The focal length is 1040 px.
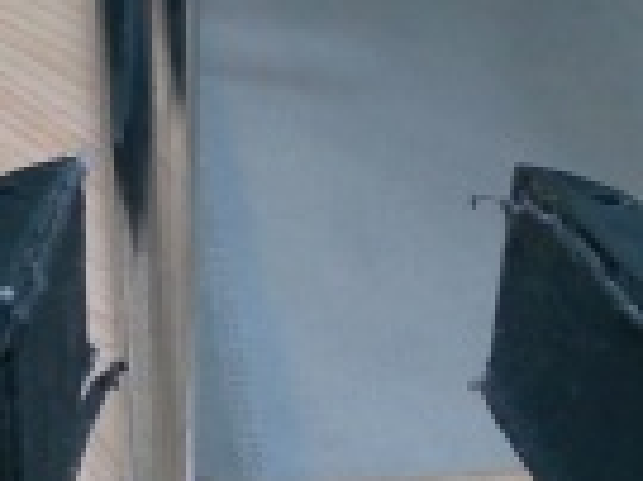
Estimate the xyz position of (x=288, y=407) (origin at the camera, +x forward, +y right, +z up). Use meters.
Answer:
(0.212, -0.007, -0.034)

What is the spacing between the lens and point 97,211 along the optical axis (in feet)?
0.822

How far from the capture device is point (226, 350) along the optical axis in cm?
22.1

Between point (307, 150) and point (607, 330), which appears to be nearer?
point (607, 330)

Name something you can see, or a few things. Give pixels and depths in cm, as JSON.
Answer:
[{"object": "post", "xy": [145, 116], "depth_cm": 9.6}]

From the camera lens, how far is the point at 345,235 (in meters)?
0.251

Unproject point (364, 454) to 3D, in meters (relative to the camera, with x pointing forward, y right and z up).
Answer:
(0.206, 0.008, -0.042)

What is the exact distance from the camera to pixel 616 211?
98 millimetres

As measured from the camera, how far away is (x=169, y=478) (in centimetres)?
13.7

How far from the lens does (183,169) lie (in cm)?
10.0

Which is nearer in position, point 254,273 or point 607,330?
point 607,330

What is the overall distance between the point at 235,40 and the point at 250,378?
0.418 feet

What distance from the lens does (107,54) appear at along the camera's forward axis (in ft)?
0.306

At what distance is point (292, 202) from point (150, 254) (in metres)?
0.161

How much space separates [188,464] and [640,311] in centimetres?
7.2

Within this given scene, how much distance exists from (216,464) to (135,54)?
0.124 meters

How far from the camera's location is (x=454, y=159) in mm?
276
